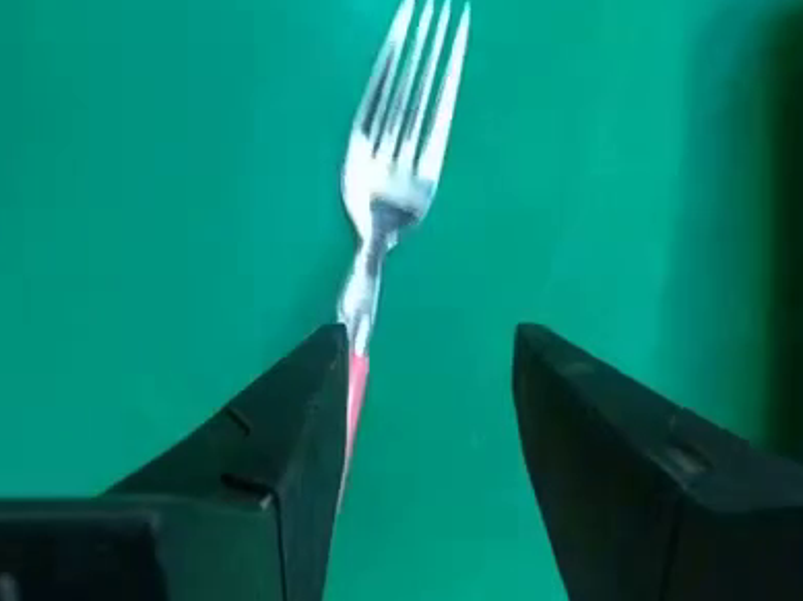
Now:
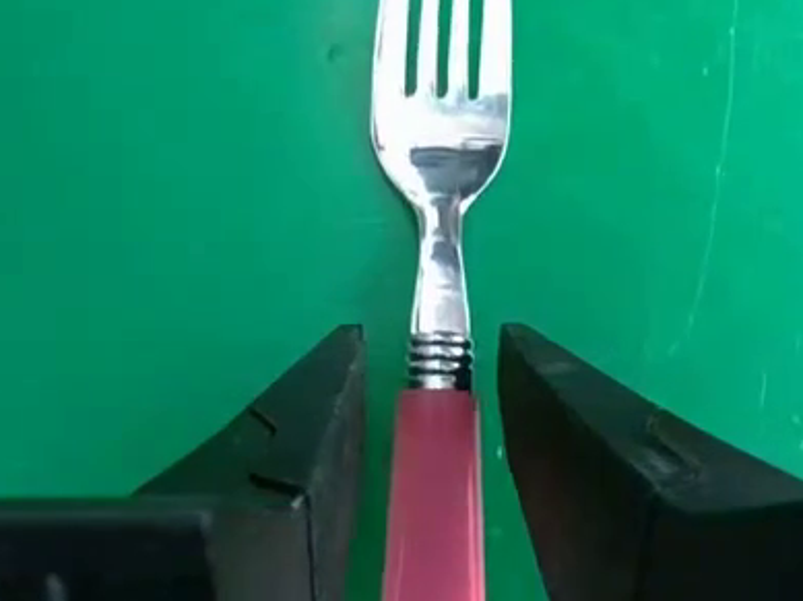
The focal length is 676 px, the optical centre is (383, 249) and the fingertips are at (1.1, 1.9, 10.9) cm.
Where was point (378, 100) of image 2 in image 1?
[351, 154]
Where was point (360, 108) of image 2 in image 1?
[334, 160]
